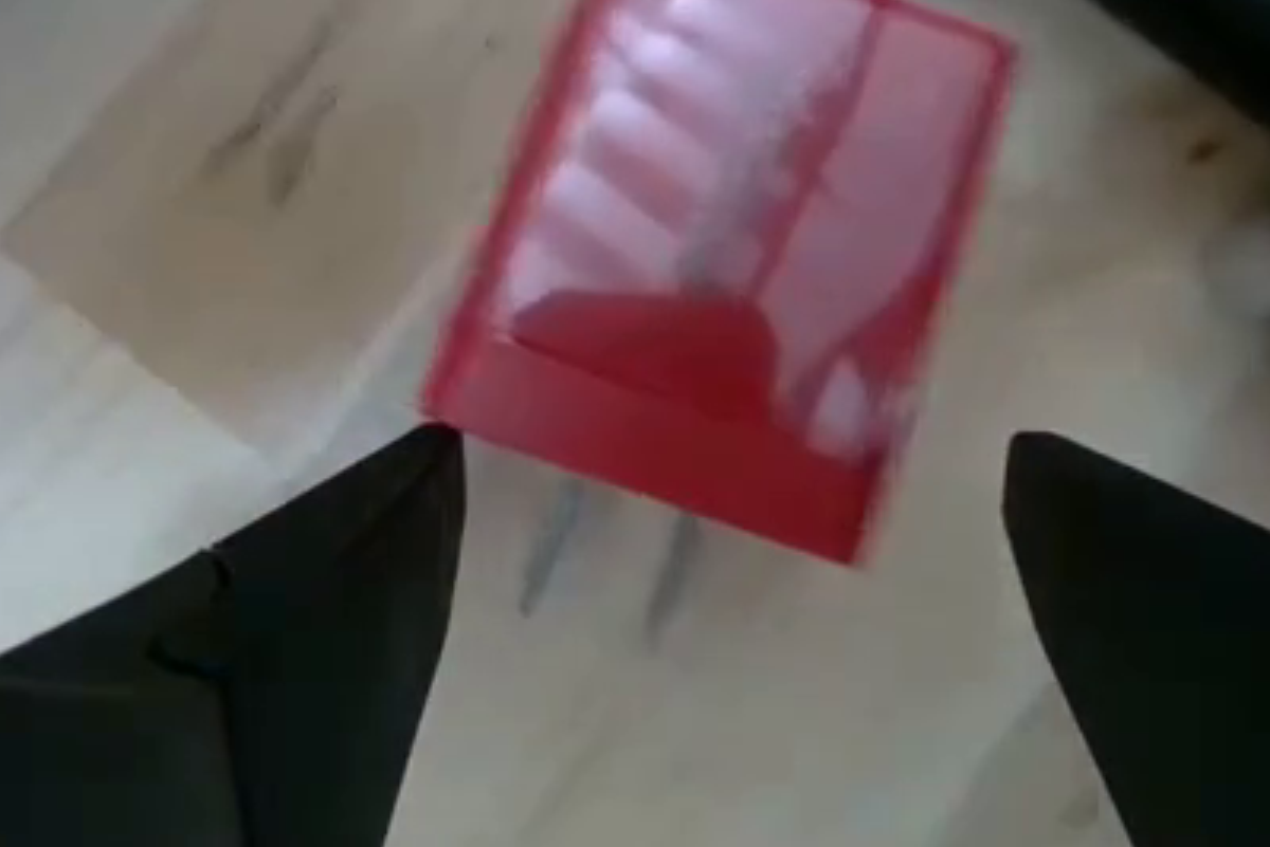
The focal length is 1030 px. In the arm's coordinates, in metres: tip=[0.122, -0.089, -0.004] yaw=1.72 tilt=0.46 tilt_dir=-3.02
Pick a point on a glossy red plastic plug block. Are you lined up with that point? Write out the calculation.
Glossy red plastic plug block: at (709, 68)
Spot straight below the gripper: (726, 458)
Gap right in the picture ≈ -0.003 m
Gap up in the picture ≈ 0.046 m
Picture right, in the arm's axes = (cos(yaw), sin(yaw)) = (cos(1.72), sin(1.72)) = (-0.149, 0.989)
Picture up, in the arm's axes = (-sin(yaw), cos(yaw)) = (-0.989, -0.149)
Move = gap right · picture right + gap up · picture up = -0.003 · (-0.149, 0.989) + 0.046 · (-0.989, -0.149) = (-0.045, -0.010) m
Target = tip + move = (0.122, -0.089) + (-0.045, -0.010) = (0.077, -0.099) m
Length of the move = √((-0.045)² + (-0.010)²) = 0.046 m
Lined up (within 0.02 m)? 0.046 ≥ 0.02, so no
